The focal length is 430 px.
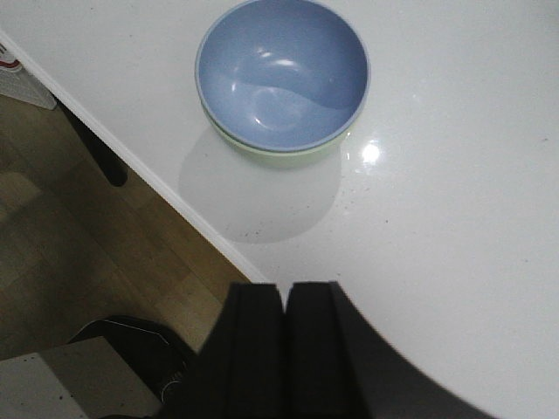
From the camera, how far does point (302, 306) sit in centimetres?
10.2

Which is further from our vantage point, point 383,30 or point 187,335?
point 187,335

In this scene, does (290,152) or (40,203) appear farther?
(40,203)

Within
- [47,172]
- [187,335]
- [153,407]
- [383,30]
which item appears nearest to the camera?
[383,30]

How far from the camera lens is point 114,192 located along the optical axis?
1.257m

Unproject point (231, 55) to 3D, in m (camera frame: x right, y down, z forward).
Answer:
(-0.038, -0.121, 0.363)

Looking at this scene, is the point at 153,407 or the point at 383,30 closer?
the point at 383,30

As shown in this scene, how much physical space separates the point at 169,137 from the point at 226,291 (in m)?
0.796

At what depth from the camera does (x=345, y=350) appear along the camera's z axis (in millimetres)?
85

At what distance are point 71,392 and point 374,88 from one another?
2.098 feet

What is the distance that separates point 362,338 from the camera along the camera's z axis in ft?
0.288

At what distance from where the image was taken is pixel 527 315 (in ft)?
1.051

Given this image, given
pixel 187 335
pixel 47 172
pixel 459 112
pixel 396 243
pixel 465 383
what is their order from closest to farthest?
pixel 465 383 < pixel 396 243 < pixel 459 112 < pixel 187 335 < pixel 47 172

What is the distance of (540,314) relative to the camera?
0.321 metres

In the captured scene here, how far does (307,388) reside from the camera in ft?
0.260

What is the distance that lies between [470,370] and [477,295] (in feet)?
0.180

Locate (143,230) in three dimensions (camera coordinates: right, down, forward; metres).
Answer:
(-0.373, 0.086, 1.208)

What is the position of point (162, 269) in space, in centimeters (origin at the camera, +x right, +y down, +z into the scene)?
(-30.9, 18.8, 116.2)

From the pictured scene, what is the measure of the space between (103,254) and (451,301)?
1.052 m

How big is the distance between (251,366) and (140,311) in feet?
3.684

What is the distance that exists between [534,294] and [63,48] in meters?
0.480

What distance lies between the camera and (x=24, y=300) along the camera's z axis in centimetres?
112.9

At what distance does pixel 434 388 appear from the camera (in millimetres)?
74
